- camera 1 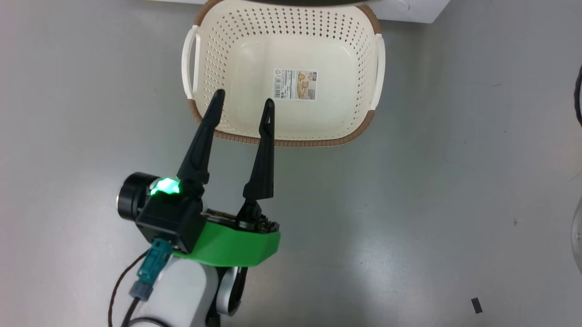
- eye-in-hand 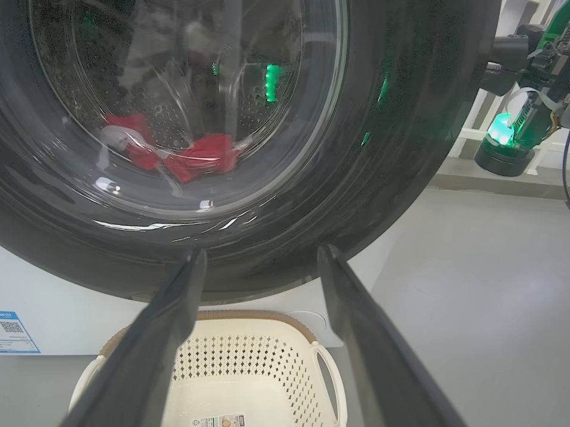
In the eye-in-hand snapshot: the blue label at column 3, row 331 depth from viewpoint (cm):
38.1
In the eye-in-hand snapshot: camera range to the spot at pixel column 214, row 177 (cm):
36.4
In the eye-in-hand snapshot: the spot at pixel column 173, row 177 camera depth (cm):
35.8
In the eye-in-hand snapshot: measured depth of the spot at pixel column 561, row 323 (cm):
72.0
